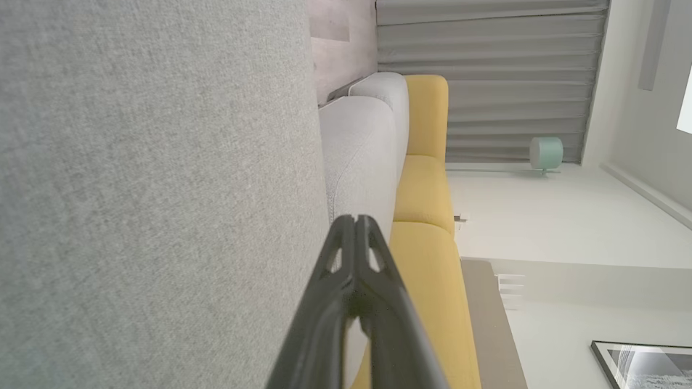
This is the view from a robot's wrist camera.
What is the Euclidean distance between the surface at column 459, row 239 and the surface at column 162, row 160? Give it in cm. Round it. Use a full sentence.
A straight line from the surface at column 459, row 239 to the surface at column 162, row 160 would be 224 cm long.
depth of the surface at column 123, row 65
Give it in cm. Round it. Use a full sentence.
Along the camera's viewing axis, the surface at column 123, row 65 is 13 cm out.
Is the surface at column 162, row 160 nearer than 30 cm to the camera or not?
Yes
